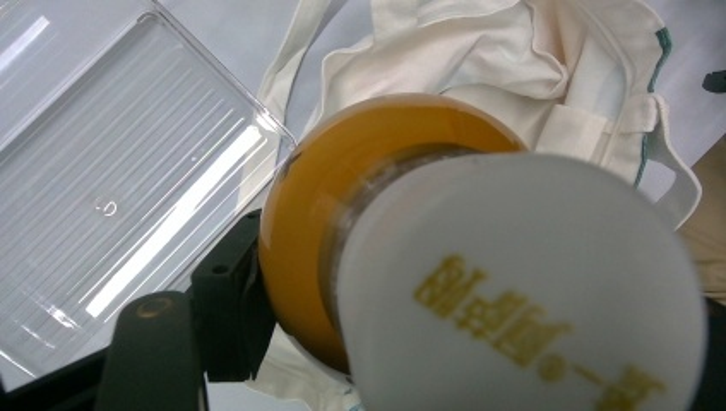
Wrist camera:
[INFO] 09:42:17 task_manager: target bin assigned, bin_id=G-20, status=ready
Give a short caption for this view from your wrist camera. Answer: White-capped amber bottle near gripper
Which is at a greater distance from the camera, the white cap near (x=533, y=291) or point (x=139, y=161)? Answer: Point (x=139, y=161).
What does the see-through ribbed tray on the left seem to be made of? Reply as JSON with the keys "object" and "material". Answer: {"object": "tray", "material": "clear plastic"}
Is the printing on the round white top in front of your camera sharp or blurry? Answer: Blurry
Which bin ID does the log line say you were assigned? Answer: G-20
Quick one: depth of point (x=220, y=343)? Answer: 3.2 inches.
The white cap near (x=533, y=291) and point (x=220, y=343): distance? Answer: 2.6 inches.
